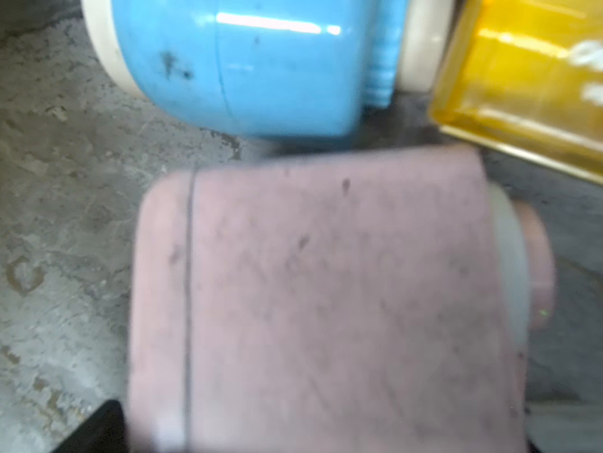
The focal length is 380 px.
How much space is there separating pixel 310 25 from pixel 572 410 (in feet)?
0.355

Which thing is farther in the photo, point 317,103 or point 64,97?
point 64,97

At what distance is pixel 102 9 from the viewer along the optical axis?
0.080 m

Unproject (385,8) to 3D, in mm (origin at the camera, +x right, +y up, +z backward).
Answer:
(16, 39, -72)

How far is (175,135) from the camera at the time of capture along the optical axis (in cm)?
12.5

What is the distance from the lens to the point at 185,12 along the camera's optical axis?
73 mm

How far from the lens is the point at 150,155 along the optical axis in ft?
0.412

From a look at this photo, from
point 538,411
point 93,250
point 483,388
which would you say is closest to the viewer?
point 483,388

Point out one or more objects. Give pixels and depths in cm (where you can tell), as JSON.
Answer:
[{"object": "pink sharpener", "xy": [330, 321]}, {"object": "blue sharpener", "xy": [240, 1], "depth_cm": 7.1}]

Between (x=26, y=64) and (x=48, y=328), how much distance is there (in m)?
0.089

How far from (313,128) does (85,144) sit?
0.088 meters

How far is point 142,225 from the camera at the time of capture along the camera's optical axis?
0.067m

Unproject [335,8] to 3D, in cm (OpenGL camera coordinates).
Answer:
(0.6, 3.7, -6.8)

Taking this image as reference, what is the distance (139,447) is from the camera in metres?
0.062

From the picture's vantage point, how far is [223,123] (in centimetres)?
9.2

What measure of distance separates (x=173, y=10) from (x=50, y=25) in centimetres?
9.7

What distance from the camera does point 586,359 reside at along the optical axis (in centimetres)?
10.1

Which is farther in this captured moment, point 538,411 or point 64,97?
point 64,97
